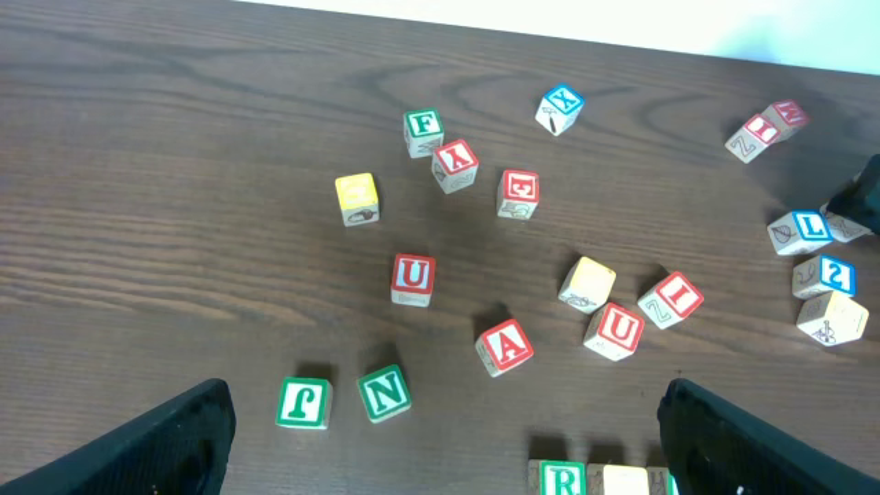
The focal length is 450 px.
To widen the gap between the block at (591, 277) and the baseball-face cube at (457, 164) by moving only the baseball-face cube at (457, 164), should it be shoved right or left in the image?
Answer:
left
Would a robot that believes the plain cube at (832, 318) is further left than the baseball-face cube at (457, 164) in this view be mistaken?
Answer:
yes
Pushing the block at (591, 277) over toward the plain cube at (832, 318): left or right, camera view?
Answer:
right
